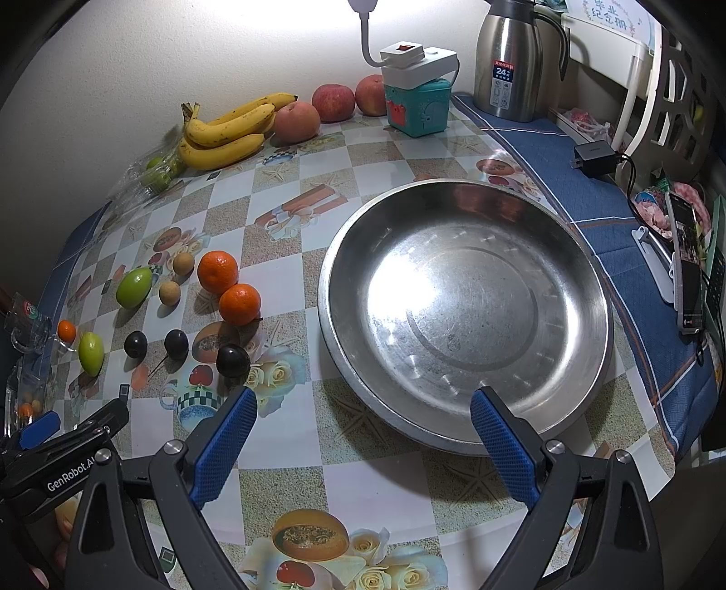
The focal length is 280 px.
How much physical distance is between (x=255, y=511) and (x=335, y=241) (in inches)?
8.46

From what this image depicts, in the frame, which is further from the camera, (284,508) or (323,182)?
(323,182)

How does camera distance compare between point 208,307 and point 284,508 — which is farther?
point 208,307

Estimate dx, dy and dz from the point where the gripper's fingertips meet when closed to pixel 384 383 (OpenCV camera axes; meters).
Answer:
(0.014, 0.011, 0.050)

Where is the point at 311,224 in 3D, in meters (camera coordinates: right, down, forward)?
(-0.051, -0.090, 0.271)

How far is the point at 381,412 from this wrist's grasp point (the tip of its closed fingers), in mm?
31

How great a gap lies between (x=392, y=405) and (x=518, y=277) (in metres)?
0.159

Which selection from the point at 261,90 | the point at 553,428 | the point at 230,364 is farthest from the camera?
the point at 261,90

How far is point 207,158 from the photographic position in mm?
350

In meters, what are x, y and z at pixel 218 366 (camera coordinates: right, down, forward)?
(-0.110, 0.041, 0.192)

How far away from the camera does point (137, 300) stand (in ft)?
0.809

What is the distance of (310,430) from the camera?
18.0 centimetres

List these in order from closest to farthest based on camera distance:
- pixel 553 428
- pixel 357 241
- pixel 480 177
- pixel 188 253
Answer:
pixel 553 428 < pixel 357 241 < pixel 188 253 < pixel 480 177

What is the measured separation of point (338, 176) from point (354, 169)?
0.92 inches

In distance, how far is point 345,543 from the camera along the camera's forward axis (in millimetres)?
134

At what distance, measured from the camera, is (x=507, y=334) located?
195 mm

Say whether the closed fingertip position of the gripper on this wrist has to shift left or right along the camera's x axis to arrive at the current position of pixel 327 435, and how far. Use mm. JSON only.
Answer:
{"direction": "left", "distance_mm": 25}

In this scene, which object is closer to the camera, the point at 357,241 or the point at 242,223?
the point at 357,241

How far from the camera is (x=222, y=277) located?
225 mm

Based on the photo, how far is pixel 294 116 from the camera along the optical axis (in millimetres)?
325

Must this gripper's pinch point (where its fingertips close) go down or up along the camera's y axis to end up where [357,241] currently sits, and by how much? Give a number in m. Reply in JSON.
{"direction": "up", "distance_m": 0.094}

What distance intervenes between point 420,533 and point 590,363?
0.549 feet

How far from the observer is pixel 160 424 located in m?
0.188

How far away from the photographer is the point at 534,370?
178 mm

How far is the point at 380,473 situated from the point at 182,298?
0.830 feet

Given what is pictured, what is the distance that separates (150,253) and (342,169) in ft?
0.935

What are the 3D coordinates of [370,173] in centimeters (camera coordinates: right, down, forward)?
(1.1, -16.4, 29.9)
